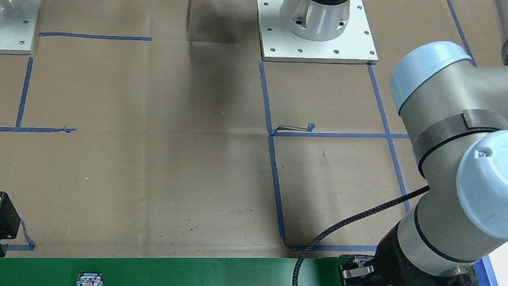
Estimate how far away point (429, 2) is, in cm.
120.7
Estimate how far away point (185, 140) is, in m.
0.964
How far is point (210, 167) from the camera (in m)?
0.941
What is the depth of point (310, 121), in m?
1.003
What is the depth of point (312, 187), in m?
0.933
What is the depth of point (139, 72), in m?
1.044
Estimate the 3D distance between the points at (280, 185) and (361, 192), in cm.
15.0
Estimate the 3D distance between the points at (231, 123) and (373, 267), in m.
0.488
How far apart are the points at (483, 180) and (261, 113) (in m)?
0.637
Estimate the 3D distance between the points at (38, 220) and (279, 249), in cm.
42.2
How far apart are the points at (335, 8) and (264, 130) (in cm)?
30.6
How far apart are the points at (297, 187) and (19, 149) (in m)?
0.525
